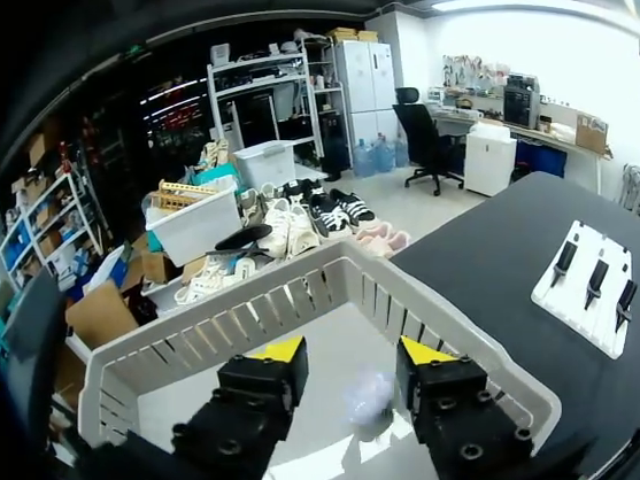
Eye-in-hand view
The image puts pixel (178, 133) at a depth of 2.64 meters.
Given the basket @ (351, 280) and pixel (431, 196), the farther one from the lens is pixel (431, 196).
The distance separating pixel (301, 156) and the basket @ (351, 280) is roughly 3.04 meters.
